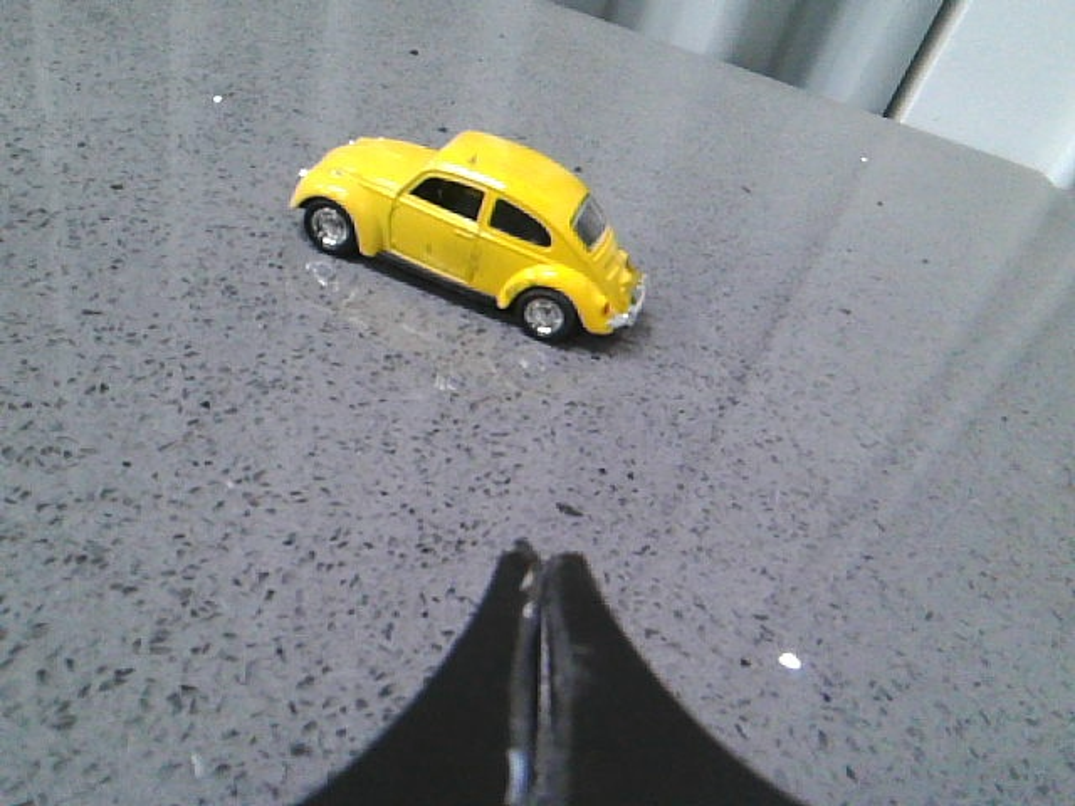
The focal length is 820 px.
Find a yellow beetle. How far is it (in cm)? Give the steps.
Position in the image: (482, 210)
Opposite edges: (325, 158), (644, 288)
Apparent span = sqrt((644 - 325)**2 + (288 - 158)**2) = 344 px
True span ~ 10.5 cm
Depth = focal length * true span / apparent span = 820 * 10.5 / 344 = 25.0 cm
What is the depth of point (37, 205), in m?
0.229
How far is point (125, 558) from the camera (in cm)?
15.3
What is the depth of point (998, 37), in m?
0.599
